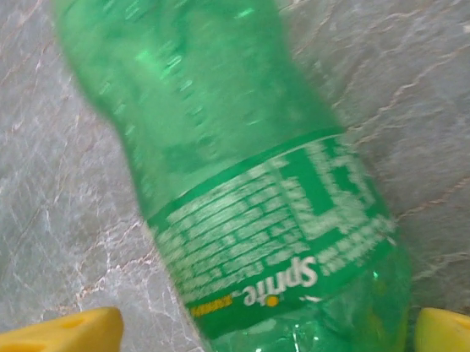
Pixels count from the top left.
in-plane offset from the tool axis to the green bottle (m; use signs: + is left and down): (0.000, -0.041)
